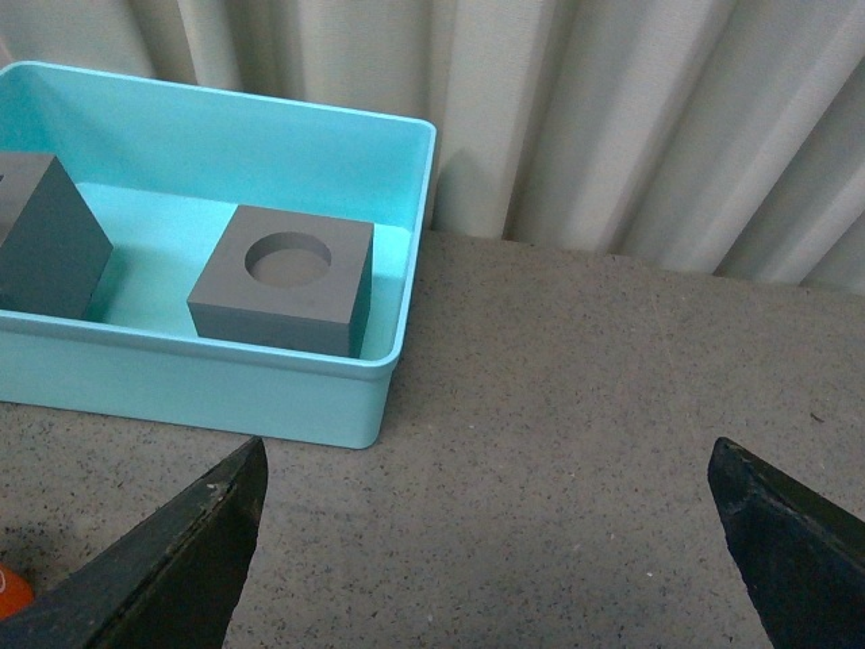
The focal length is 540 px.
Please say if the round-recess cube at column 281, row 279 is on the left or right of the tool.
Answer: left
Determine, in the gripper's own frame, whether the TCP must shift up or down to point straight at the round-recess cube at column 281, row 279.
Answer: down
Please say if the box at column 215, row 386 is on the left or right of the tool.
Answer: left
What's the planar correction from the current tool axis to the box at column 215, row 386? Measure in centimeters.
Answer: left by 12.2 centimeters, down by 9.5 centimeters
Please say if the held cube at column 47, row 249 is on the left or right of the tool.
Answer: left
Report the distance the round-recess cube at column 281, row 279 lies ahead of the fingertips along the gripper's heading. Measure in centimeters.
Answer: approx. 22.0 centimeters
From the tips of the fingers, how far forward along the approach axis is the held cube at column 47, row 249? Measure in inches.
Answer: approx. 8.8 inches
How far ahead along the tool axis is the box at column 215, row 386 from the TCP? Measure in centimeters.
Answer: approx. 15.2 centimeters
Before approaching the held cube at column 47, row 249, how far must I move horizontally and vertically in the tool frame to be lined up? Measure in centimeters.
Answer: left by 23.9 centimeters, down by 4.7 centimeters
